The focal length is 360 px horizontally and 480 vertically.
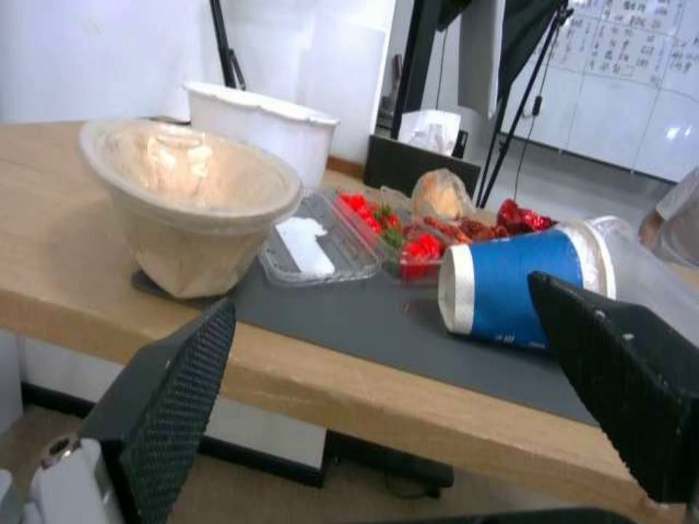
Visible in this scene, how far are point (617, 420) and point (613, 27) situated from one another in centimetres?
291.3

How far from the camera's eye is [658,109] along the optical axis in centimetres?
232.5

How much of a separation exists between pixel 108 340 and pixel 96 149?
0.09m

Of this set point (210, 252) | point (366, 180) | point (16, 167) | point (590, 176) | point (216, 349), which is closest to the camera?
point (216, 349)

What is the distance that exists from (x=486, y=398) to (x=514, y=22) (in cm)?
125.0

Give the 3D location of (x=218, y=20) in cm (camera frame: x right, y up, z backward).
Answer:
(-25.0, 35.5, -66.0)

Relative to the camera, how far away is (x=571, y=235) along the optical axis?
27.3cm

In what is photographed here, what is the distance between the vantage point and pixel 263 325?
0.23 meters

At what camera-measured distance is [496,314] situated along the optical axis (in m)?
0.27

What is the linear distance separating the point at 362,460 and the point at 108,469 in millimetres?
1115

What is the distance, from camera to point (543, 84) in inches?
90.90

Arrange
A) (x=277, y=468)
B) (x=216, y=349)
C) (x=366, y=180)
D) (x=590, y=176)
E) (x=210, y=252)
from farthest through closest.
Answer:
(x=590, y=176), (x=277, y=468), (x=366, y=180), (x=210, y=252), (x=216, y=349)

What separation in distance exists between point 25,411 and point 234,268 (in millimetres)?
1204

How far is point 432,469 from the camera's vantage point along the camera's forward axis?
1.12m

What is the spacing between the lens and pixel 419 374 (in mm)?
233

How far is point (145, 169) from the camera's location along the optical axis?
0.30m

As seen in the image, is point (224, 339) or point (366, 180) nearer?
point (224, 339)

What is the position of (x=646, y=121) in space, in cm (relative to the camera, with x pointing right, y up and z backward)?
(195.8, 75.4, -234.5)

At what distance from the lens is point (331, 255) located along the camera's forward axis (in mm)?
345

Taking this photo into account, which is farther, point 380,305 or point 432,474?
point 432,474

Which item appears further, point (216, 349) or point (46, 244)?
point (46, 244)

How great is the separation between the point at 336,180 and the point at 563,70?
2286 millimetres

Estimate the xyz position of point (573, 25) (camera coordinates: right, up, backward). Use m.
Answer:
(1.400, 1.174, -2.220)
